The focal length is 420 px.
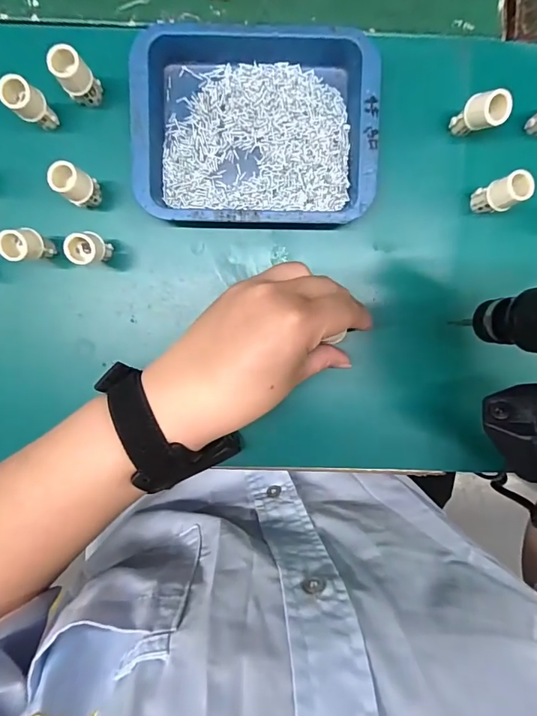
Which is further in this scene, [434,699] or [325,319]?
[325,319]

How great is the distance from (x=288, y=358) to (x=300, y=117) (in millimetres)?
171

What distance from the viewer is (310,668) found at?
0.570 ft

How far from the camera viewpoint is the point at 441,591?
0.225m

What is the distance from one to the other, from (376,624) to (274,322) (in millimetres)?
152

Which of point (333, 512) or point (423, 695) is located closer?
point (423, 695)

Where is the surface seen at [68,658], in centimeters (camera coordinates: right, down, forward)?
(-9.4, 14.1, 19.8)

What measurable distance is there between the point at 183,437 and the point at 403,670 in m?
0.148

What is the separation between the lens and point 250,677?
169mm

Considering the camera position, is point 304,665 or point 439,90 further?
point 439,90

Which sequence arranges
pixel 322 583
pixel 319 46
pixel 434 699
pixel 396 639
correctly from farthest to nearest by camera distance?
1. pixel 319 46
2. pixel 322 583
3. pixel 396 639
4. pixel 434 699

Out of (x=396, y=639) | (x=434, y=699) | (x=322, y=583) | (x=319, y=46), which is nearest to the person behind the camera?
(x=434, y=699)

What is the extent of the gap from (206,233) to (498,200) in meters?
0.195

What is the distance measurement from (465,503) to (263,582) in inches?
15.36

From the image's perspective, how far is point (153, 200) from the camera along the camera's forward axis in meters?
0.276

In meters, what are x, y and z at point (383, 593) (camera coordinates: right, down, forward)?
(0.058, 0.119, 0.214)

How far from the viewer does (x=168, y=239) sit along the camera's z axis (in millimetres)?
300

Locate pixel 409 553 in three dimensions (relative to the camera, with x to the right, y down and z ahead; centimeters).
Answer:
(8.7, 12.0, 25.8)

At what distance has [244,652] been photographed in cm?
17.6

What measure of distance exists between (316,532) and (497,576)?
10.9cm

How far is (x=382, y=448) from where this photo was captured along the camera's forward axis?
0.381 m

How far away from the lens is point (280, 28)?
26.6 cm

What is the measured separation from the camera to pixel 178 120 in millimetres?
288
